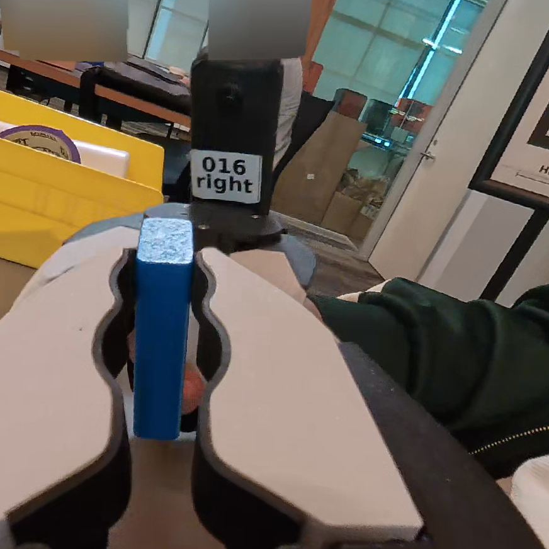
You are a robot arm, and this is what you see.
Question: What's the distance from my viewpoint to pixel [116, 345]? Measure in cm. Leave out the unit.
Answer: 9.6

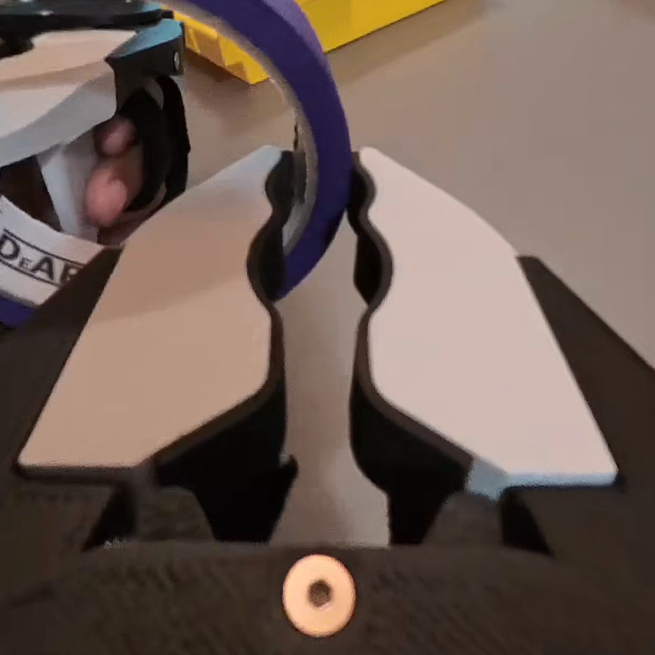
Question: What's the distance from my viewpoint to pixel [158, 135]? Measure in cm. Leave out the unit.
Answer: 18.7

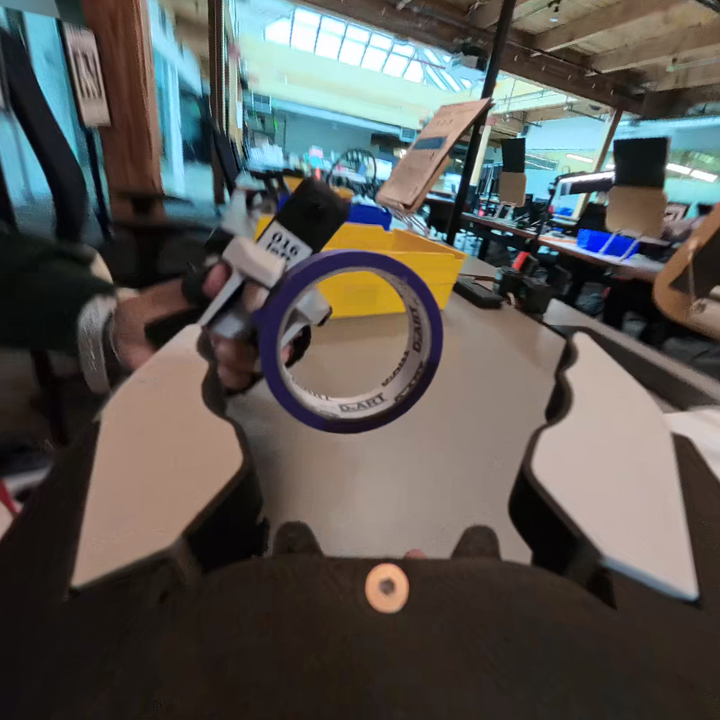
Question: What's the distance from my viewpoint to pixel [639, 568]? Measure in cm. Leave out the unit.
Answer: 5.6

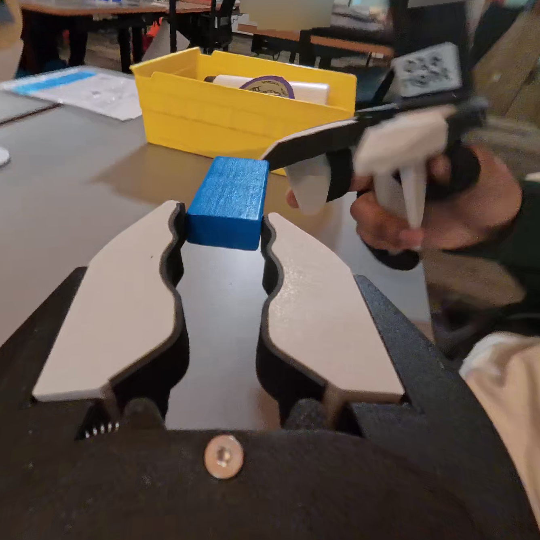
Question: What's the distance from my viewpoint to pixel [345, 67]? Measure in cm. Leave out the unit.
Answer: 188.0

